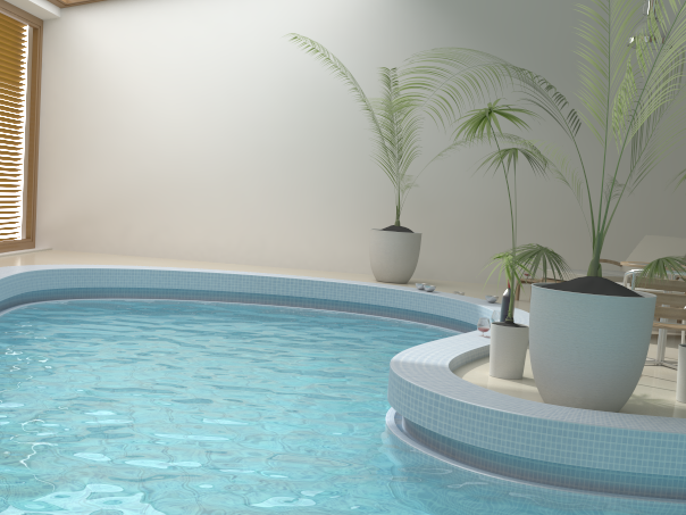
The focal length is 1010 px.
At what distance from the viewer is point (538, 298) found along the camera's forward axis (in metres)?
5.22

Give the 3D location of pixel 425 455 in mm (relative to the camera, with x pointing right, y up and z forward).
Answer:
(425, -1021, 5140)

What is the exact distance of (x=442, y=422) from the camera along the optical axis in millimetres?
5052

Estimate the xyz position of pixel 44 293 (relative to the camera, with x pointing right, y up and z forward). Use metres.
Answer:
(-3.01, -0.37, 10.35)

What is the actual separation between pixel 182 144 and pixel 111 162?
0.97 metres

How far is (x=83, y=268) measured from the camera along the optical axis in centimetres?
1062

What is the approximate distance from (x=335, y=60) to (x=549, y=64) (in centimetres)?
283

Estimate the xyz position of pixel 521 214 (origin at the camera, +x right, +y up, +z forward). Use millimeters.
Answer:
(2413, 580, 13532)

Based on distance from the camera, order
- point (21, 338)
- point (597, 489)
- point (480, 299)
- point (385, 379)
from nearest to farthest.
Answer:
point (597, 489)
point (385, 379)
point (21, 338)
point (480, 299)

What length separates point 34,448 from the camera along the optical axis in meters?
4.79

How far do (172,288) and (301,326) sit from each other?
2056 millimetres

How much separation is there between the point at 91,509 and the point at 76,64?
35.1 feet

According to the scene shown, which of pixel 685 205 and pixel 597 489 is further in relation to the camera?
pixel 685 205

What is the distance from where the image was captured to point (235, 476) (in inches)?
178

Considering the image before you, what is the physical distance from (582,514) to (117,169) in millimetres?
10563

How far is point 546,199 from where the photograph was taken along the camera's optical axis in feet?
44.3

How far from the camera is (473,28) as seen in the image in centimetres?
1343

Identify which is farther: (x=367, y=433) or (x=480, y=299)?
(x=480, y=299)

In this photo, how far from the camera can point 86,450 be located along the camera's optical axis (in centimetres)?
481

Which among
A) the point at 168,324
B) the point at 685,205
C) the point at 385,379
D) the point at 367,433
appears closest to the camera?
the point at 367,433

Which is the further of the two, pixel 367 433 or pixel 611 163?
pixel 611 163

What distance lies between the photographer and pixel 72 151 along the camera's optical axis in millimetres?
13794

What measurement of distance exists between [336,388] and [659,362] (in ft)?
7.73
